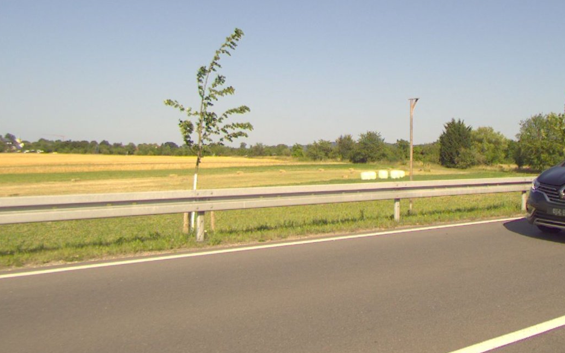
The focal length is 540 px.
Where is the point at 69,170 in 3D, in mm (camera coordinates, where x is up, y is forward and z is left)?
(927, 73205, 28446)

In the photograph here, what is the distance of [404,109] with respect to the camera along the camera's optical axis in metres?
15.6

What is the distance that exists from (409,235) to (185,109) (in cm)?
574

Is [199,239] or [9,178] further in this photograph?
[9,178]

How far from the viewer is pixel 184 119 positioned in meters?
10.6

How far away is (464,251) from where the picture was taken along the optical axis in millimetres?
7290

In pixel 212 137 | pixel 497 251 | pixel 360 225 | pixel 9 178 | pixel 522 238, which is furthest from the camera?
pixel 9 178

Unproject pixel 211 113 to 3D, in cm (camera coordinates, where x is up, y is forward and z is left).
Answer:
(142, 1251, 164)

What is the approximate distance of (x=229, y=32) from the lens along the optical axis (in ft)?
37.6

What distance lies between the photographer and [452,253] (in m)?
7.11

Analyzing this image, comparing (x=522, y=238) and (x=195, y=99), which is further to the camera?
(x=195, y=99)

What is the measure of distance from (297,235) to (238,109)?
14.1 feet

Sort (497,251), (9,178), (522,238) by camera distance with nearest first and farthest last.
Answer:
(497,251) → (522,238) → (9,178)

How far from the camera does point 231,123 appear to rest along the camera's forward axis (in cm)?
1170

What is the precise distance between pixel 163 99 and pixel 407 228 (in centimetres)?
607

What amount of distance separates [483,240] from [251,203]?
3.55 metres

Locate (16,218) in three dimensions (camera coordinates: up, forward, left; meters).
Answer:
(-0.47, 6.58, 3.16)

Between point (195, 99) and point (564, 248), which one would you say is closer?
point (564, 248)

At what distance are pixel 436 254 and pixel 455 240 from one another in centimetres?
117

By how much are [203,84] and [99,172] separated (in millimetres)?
62609

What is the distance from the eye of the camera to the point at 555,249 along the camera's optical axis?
293 inches

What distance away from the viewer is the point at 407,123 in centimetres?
1577

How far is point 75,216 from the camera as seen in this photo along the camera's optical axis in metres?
7.02
